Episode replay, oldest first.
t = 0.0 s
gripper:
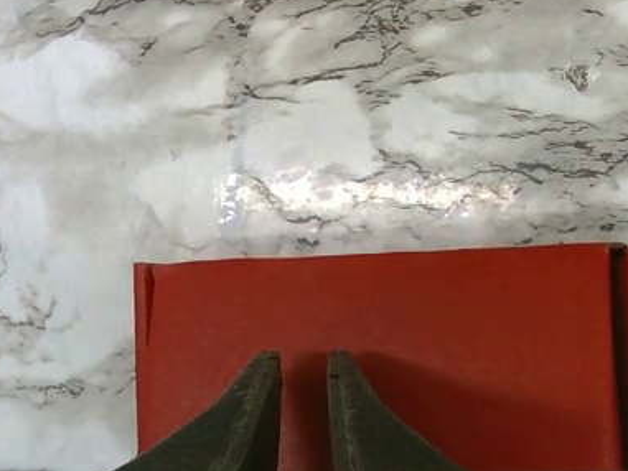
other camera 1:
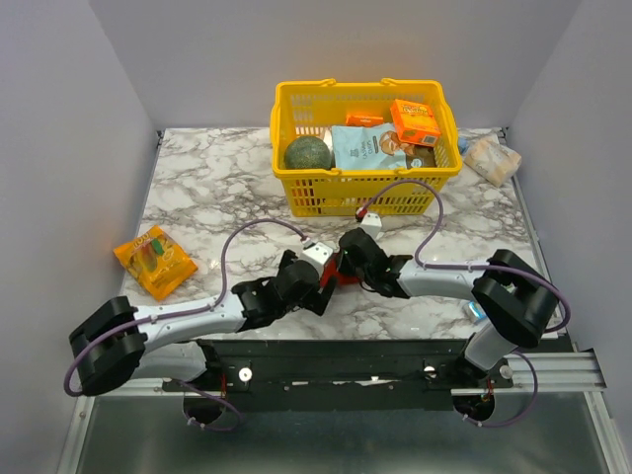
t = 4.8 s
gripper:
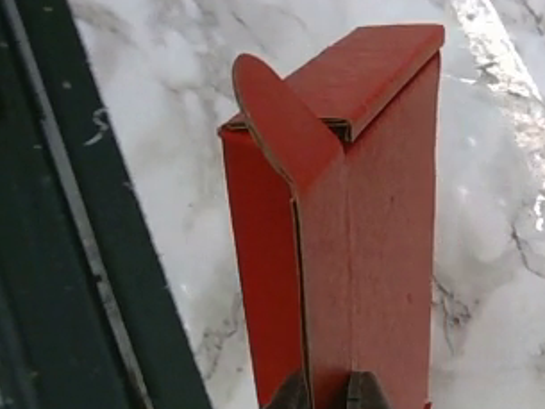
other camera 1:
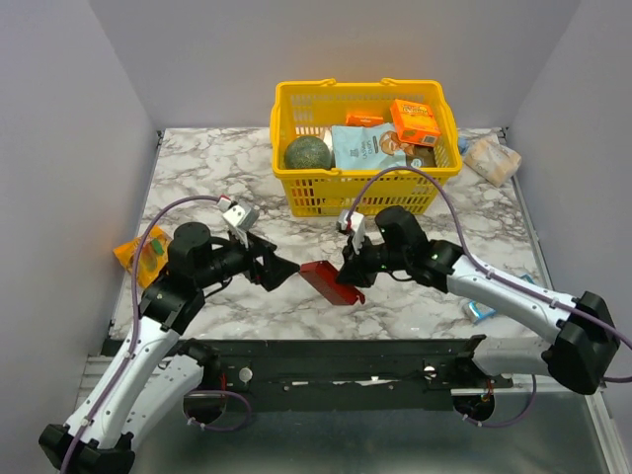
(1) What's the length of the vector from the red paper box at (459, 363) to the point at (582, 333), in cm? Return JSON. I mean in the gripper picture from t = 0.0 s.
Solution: {"value_cm": 3}
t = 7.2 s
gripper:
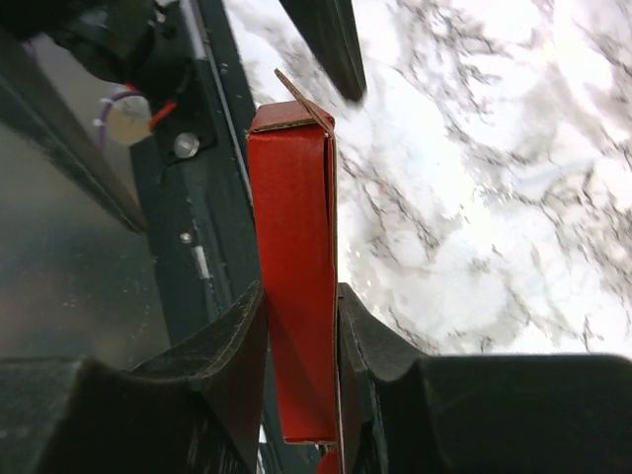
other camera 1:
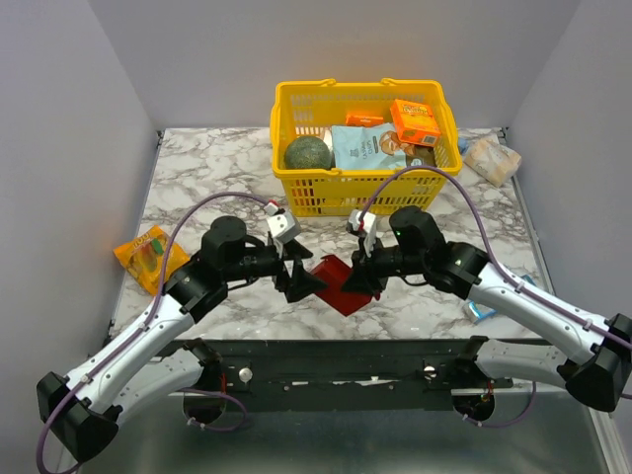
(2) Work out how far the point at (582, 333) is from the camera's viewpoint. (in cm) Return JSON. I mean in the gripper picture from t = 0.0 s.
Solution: {"value_cm": 13}
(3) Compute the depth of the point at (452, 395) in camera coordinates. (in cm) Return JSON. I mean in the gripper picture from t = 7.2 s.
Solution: {"value_cm": 3}
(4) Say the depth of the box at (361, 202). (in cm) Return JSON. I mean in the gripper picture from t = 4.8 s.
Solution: {"value_cm": 13}
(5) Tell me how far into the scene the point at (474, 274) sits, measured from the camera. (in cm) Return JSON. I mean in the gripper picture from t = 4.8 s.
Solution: {"value_cm": 27}
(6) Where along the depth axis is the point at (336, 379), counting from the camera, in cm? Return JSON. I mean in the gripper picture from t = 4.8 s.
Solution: {"value_cm": 13}
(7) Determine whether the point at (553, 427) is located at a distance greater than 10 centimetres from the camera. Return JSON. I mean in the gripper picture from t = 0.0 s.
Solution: {"value": true}
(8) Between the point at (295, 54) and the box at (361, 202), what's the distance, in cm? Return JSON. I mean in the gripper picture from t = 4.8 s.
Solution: {"value_cm": 20}
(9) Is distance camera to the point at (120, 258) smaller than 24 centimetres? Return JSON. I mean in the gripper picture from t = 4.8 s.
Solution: {"value": false}
